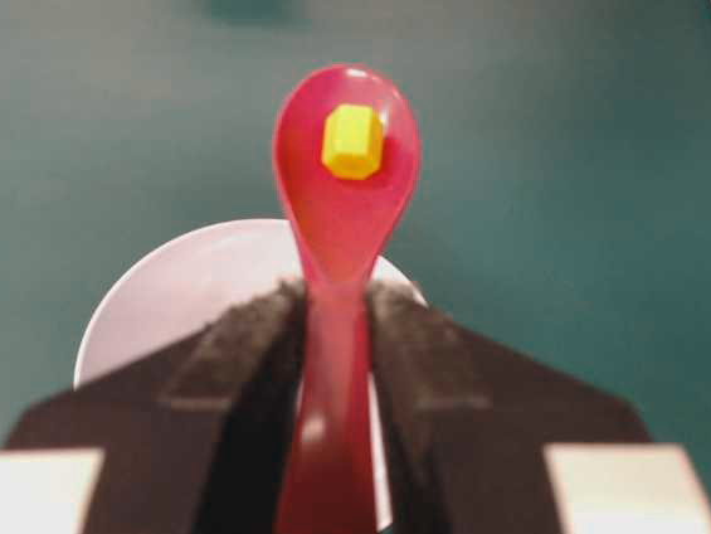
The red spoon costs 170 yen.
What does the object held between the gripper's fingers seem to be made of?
Shiny plastic
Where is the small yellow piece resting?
The yellow piece is in the scoop of the red spoon.
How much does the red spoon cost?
The red spoon costs 170 yen.
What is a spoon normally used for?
A spoon is normally used for scooping, stirring or eating food.
I want to know how far pixel <573, 111> is from the bowl located at <176, 292>. Answer in a sentence.
Measured point to point, pixel <573, 111> and the bowl located at <176, 292> are 299mm apart.
